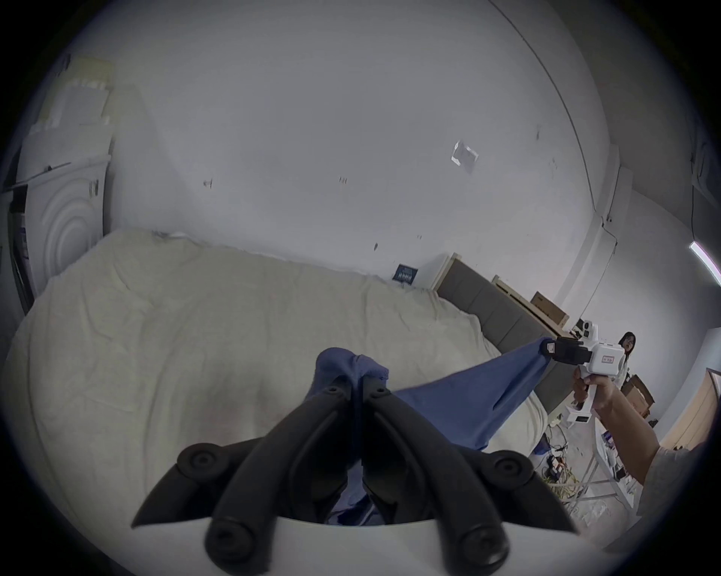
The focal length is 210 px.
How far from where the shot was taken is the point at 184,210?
2.492 ft

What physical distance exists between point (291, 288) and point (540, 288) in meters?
3.673

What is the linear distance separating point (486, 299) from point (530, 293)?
7.489 feet

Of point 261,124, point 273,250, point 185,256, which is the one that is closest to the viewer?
point 185,256

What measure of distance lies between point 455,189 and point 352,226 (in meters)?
0.747

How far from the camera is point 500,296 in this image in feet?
3.462

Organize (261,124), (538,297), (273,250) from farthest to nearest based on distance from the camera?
(538,297) > (273,250) > (261,124)

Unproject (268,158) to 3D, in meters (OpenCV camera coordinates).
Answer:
(-0.424, -0.601, 0.801)

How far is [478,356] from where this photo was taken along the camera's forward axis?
35.70 inches

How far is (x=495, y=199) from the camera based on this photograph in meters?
1.377

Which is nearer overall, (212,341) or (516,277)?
(212,341)

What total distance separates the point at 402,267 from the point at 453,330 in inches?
22.12

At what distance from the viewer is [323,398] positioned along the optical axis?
0.084m

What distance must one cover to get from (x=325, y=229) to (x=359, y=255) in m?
0.267

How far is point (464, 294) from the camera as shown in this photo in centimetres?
128.0

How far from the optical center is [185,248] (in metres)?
0.669

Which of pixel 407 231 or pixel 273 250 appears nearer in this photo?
pixel 273 250

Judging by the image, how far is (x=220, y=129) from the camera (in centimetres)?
63.8

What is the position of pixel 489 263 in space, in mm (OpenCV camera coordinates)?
(1204, -236, 1752)

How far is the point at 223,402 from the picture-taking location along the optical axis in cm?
32.7

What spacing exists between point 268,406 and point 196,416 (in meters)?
0.152

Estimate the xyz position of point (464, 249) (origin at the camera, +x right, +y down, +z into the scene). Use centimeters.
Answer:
(81.1, -30.7, 153.2)

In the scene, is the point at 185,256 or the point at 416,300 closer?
the point at 185,256
